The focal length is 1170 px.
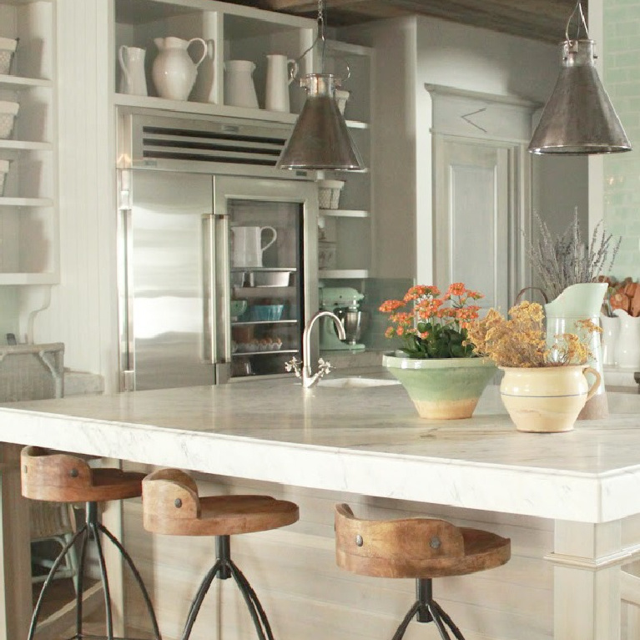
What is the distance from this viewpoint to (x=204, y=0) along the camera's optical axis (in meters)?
5.41

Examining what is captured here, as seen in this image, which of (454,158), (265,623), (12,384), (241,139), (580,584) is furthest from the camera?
(454,158)

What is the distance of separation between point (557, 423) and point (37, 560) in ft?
10.8

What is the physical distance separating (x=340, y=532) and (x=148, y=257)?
2.83 meters

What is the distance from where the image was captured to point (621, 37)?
17.5 feet

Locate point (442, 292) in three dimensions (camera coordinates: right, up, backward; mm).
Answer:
(721, 162, -6891)

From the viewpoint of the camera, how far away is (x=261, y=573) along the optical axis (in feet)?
11.3

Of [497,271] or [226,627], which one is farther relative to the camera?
[497,271]

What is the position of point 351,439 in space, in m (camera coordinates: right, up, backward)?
(0.07, -0.28, -2.72)

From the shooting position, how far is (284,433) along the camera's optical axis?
2.84 m

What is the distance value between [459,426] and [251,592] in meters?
0.69

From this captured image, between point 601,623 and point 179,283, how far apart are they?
3294 mm

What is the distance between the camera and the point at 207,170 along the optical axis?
5375 millimetres

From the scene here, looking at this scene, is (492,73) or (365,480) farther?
(492,73)

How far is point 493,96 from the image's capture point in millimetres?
7027

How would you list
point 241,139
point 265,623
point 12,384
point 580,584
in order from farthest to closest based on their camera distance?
1. point 241,139
2. point 12,384
3. point 265,623
4. point 580,584

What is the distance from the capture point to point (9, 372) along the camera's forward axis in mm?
4555

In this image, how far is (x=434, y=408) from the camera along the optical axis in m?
3.11

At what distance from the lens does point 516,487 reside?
2266 millimetres

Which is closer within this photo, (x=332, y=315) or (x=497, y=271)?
(x=332, y=315)

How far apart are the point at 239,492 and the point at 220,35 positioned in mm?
2728

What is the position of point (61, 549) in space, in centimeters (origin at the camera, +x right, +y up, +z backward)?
(-119, -106, -541)

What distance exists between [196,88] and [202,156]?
41cm
